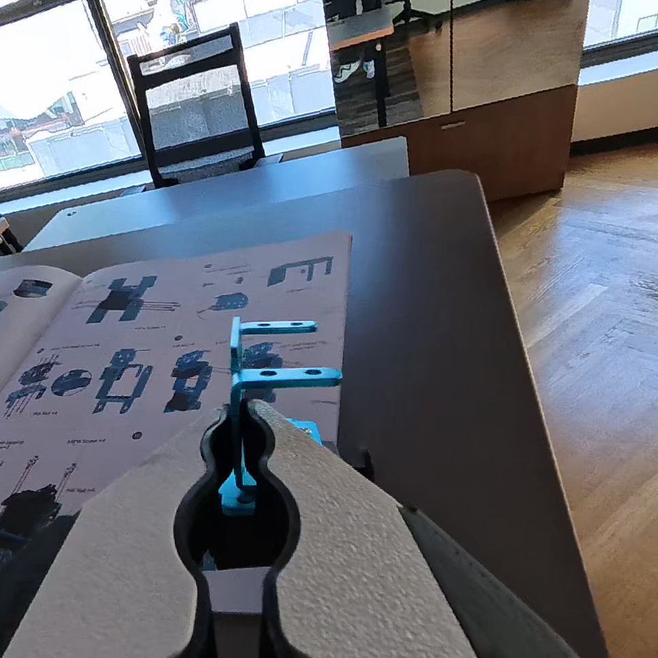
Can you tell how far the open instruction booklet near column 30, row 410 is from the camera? 282 mm
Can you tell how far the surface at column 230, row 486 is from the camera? 127 mm
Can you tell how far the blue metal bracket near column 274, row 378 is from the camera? 124 mm
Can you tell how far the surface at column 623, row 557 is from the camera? 1227 mm
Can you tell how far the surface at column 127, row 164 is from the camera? 3522 mm
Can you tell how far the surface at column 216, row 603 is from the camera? 169 mm
